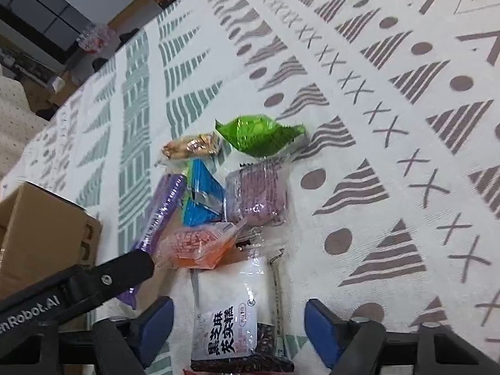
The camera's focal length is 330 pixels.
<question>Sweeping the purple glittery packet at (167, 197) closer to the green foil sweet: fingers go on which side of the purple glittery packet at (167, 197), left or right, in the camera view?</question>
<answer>Left</answer>
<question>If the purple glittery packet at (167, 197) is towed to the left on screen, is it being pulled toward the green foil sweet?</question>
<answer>No</answer>
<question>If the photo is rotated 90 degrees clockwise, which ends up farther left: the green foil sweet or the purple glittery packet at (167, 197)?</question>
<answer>The purple glittery packet</answer>
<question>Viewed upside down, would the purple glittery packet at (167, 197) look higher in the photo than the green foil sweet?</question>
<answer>Yes</answer>
